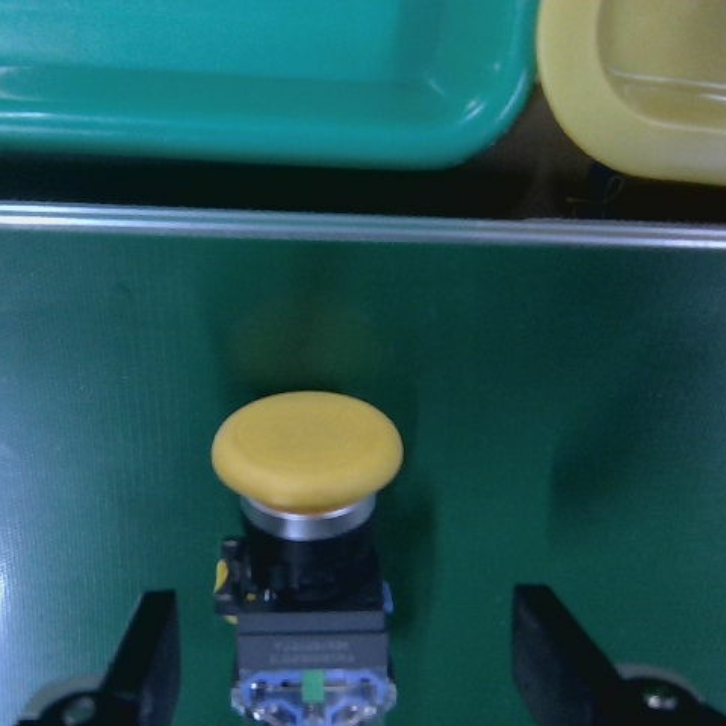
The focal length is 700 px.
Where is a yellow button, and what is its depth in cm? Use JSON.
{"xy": [303, 452], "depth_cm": 13.6}
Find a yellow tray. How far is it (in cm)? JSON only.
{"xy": [658, 83], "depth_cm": 19.6}
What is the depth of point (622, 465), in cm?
16.3
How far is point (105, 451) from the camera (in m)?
0.16
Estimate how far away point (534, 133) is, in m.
0.20
